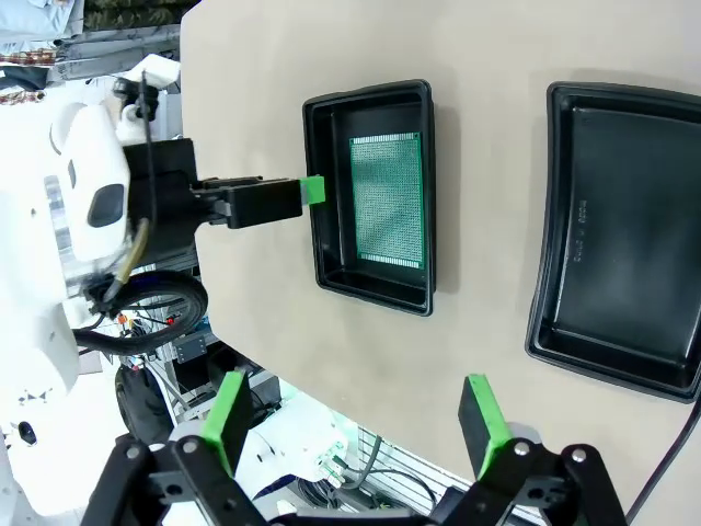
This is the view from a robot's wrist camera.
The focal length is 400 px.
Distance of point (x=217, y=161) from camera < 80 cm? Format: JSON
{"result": true}
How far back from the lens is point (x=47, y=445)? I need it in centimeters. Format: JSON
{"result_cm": 211.3}
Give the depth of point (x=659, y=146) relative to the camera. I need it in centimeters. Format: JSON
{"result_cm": 18.5}
